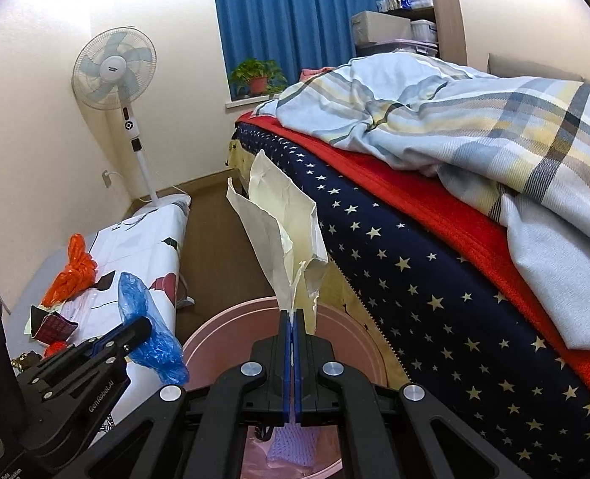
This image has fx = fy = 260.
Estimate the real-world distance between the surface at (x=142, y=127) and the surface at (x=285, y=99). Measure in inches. 45.1 inches
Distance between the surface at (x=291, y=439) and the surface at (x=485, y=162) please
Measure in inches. 19.0 inches
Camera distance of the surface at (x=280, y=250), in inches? 5.3 inches
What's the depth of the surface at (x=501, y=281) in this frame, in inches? 4.7 inches
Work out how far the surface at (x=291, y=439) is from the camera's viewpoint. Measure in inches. 14.1 inches
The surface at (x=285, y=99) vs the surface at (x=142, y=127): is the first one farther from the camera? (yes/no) no
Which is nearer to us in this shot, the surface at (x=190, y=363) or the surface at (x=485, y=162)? the surface at (x=485, y=162)
